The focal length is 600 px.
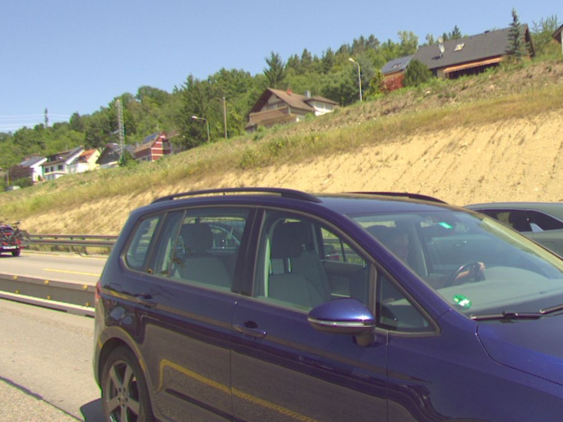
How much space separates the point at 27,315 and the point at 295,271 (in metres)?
7.56

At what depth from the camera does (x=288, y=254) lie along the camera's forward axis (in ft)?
15.1

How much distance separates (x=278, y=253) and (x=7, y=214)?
192 feet

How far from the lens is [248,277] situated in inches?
217

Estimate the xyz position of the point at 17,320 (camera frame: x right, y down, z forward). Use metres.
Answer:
(-3.99, 1.65, 10.00)

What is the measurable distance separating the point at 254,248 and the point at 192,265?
1.22 m

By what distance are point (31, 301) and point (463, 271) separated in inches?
381

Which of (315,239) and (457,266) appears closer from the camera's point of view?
(457,266)

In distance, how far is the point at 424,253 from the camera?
4020mm

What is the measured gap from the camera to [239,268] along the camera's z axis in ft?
18.1

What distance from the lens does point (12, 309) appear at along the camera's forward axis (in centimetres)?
1119

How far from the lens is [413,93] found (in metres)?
46.0

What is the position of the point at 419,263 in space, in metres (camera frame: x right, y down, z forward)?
(0.94, 0.34, 3.93)

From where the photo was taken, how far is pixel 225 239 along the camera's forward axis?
11.1 ft

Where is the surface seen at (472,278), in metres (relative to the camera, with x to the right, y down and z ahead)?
(1.26, 0.43, 3.78)

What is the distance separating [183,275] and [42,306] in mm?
6886

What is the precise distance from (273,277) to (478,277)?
2.12 metres

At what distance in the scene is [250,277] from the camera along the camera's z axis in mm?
5485

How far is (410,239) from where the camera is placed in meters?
4.05
